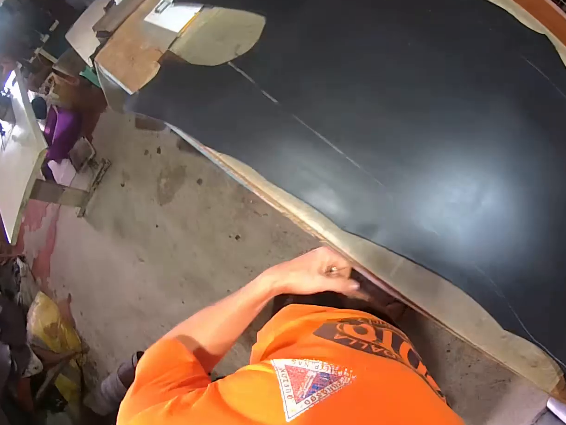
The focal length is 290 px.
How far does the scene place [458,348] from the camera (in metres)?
1.22

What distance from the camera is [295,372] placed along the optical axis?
23.0 centimetres

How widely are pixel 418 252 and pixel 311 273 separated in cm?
26.5

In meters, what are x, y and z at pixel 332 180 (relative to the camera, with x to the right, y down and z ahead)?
(0.102, -0.067, 0.581)

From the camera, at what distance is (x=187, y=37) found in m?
0.68

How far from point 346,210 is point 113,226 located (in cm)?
171.2

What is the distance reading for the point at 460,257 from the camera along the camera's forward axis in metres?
0.52

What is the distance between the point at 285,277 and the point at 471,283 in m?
0.41

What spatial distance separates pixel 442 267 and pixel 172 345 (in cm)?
52.5

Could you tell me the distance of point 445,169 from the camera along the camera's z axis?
54.3 cm

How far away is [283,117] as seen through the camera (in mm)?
613

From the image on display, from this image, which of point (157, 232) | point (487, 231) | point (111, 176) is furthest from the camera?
point (111, 176)

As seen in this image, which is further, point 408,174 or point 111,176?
point 111,176

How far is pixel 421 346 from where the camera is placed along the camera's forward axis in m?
1.20

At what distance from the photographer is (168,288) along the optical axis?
153.2cm

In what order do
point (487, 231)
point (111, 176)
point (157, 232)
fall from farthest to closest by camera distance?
point (111, 176) → point (157, 232) → point (487, 231)

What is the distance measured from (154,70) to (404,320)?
1.39 metres

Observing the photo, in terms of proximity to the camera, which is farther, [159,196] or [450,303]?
[159,196]

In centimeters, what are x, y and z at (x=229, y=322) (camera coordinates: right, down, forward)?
(-8.7, 16.6, 41.0)

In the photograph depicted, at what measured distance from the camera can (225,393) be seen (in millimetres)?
205

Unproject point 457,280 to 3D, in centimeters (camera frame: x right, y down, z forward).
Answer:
(36.8, 15.1, 51.6)

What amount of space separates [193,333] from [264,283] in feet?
0.46

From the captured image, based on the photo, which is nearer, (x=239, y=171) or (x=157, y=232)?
(x=239, y=171)
